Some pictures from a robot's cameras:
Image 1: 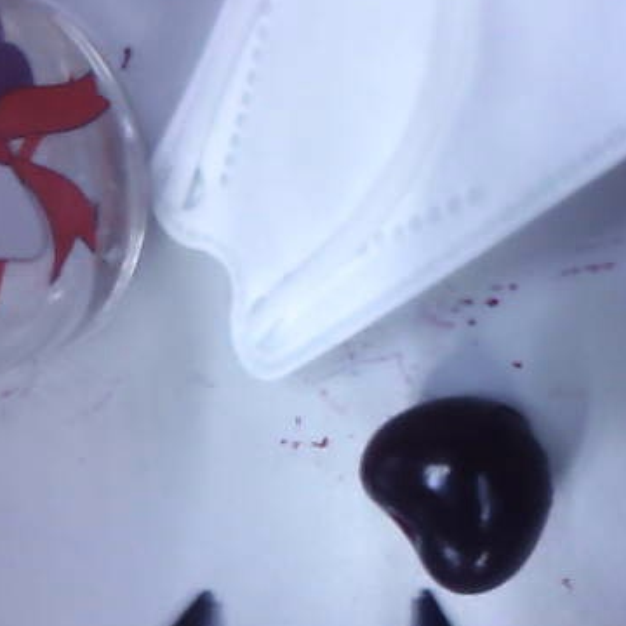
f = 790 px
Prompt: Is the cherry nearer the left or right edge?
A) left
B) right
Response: B

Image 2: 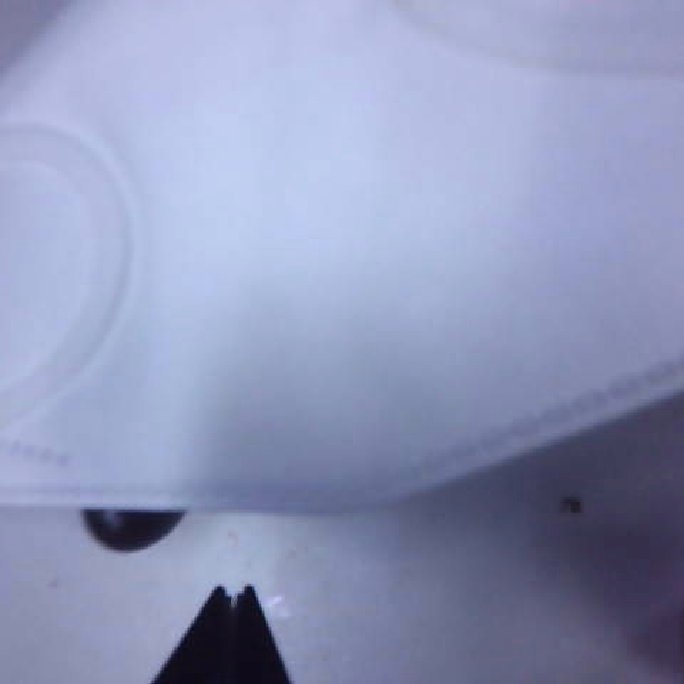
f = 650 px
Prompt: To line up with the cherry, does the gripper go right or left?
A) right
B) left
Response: B

